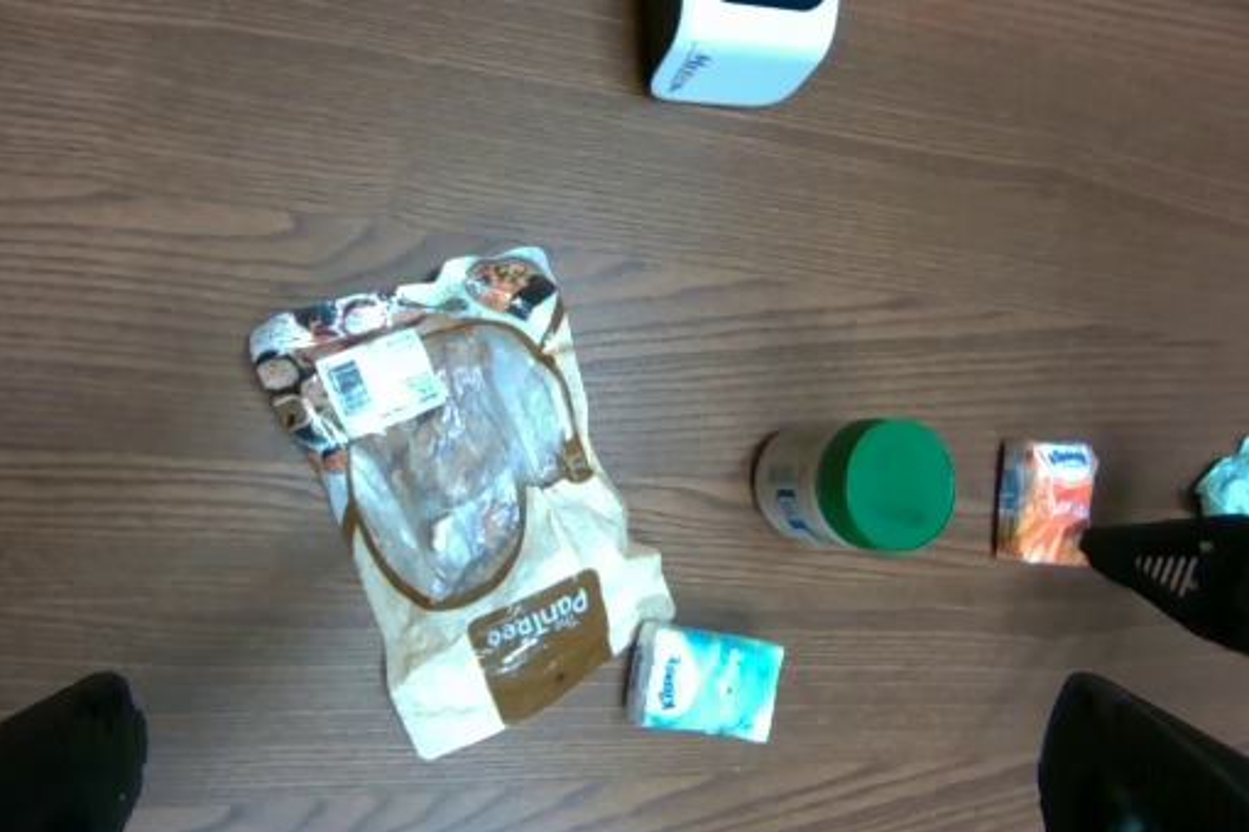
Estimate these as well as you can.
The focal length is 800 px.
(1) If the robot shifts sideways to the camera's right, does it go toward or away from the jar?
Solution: toward
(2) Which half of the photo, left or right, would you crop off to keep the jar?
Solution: left
